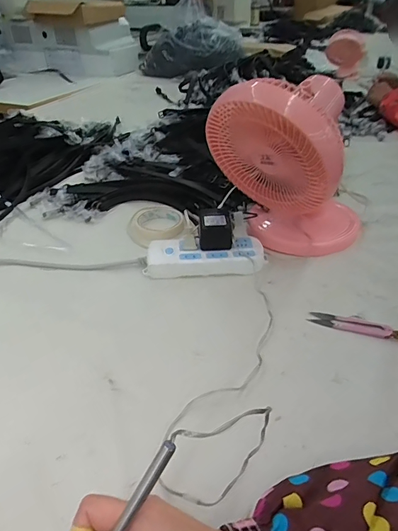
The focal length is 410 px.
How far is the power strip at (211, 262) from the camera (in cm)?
65.1
